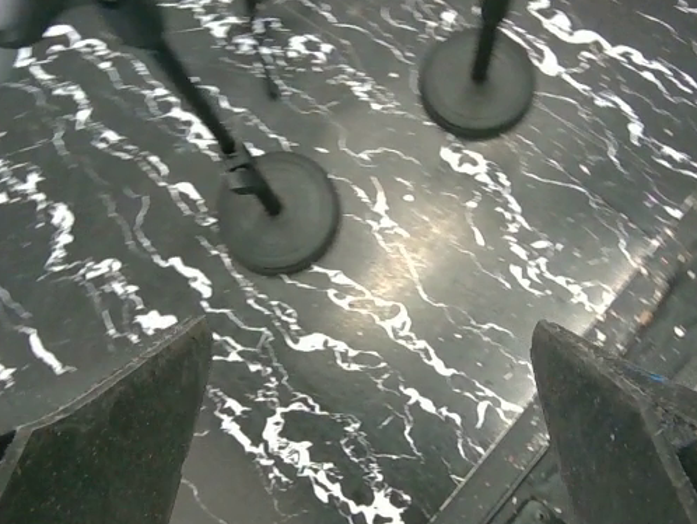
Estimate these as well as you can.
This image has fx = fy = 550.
(1) Quick one: depth of the surface at (441, 272)?
Solution: About 0.488 m
(2) Given the surface at (547, 56) and the surface at (587, 366), return the one closer to the camera.
Solution: The surface at (587, 366)
(3) Which is at a greater distance from the camera, the surface at (125, 428) or the surface at (338, 297)?
Solution: The surface at (338, 297)
